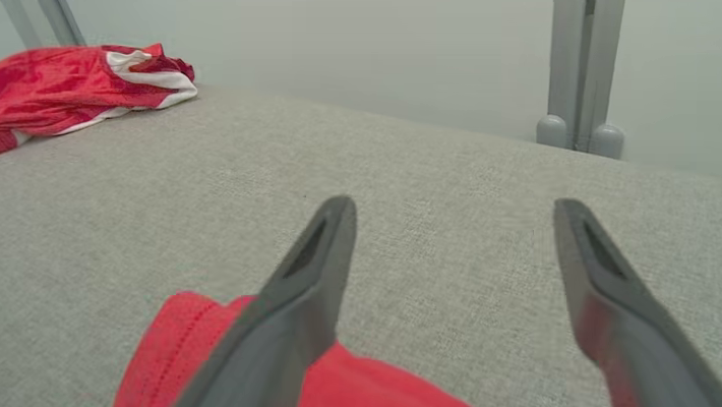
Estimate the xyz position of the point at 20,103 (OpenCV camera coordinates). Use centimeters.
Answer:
(-30.1, -9.0, 48.2)

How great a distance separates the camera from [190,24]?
2.971ft

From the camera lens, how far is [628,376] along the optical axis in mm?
68

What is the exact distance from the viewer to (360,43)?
0.735 meters

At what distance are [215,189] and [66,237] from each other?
0.095 m

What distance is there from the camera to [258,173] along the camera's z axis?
37.6 centimetres

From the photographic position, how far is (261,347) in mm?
75

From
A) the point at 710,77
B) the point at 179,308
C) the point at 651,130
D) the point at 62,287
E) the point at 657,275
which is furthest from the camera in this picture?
the point at 651,130

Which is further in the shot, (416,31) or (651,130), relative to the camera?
(416,31)

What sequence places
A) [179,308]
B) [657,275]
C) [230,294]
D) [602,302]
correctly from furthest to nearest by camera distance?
[230,294] > [657,275] > [179,308] > [602,302]

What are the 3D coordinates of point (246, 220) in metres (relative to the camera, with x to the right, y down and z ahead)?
(-0.071, 0.010, 0.332)

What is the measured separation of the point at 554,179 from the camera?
1.064ft

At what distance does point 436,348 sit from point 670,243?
0.146 metres

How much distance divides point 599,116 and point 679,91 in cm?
10.0

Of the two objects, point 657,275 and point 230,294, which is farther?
point 230,294

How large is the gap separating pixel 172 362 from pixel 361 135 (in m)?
0.250

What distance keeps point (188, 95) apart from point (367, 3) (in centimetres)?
29.7

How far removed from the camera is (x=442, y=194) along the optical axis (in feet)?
1.058

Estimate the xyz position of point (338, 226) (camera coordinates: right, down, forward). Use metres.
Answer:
(-0.004, 0.004, 0.098)

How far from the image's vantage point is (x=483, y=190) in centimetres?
32.2

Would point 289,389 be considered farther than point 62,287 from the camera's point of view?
No

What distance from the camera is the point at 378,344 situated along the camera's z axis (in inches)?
9.41

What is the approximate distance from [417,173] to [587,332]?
10.60 inches
